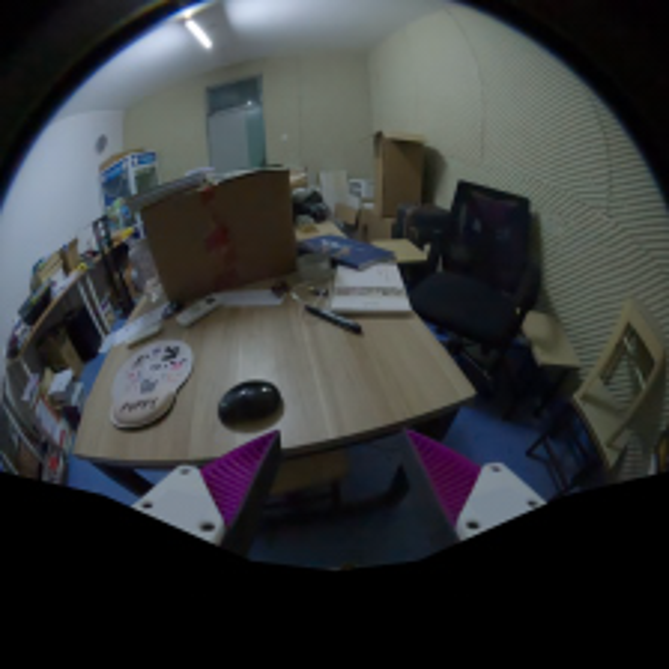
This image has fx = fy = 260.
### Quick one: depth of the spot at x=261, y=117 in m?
2.65 meters, roughly.

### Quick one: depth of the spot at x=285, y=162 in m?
3.17 meters, roughly.

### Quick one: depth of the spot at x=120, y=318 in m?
2.09 meters, roughly.

